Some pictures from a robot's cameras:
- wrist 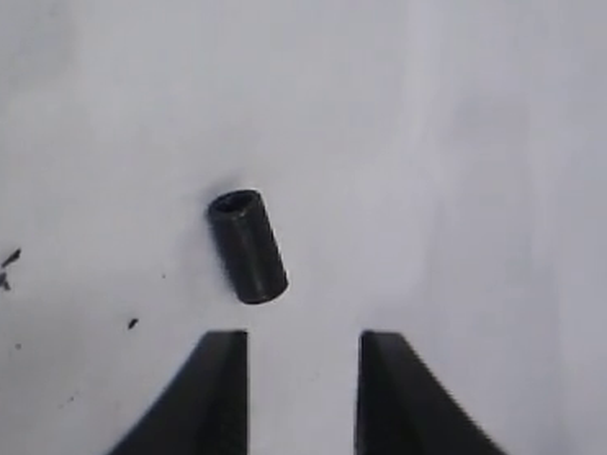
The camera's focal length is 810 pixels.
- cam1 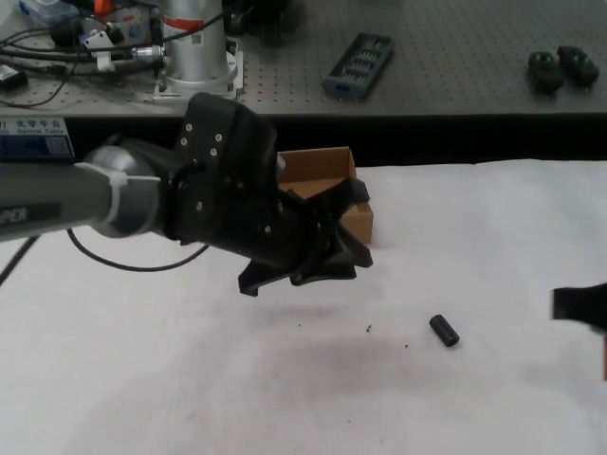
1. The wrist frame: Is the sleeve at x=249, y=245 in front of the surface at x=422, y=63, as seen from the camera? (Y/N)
Y
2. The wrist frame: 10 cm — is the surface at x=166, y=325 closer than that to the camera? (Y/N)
N
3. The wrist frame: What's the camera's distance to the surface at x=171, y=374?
About 24.1 cm
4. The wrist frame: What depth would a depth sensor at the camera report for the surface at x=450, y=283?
About 37.2 cm
